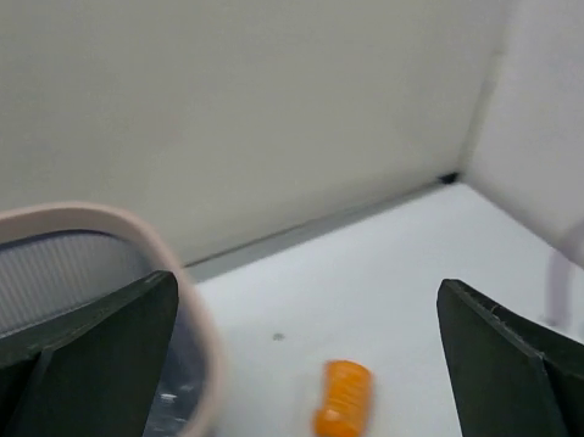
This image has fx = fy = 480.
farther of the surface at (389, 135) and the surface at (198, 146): the surface at (389, 135)
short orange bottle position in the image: (344, 405)
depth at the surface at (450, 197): 0.939 meters
